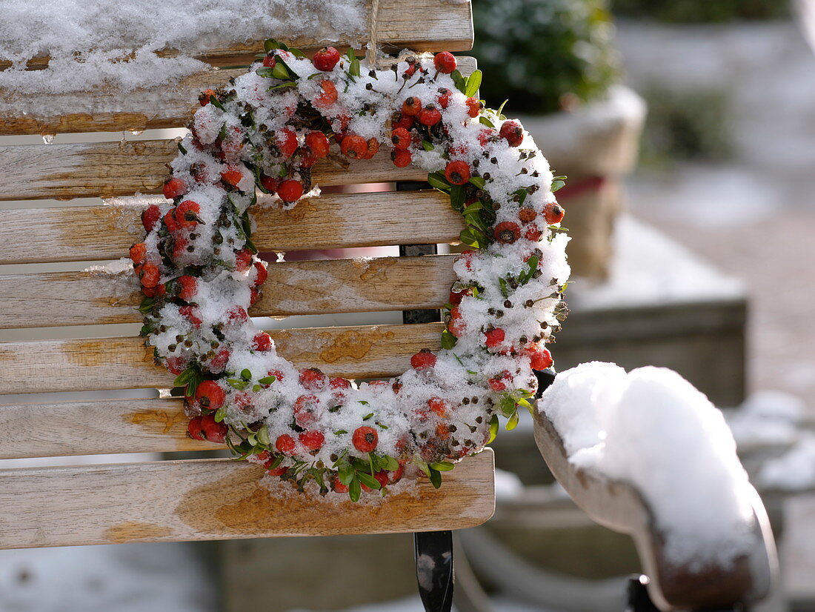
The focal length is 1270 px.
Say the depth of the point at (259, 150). 0.849 m
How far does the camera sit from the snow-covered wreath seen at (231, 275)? 0.865 m
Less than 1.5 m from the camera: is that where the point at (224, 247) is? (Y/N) Y
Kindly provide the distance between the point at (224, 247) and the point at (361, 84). 0.142 m
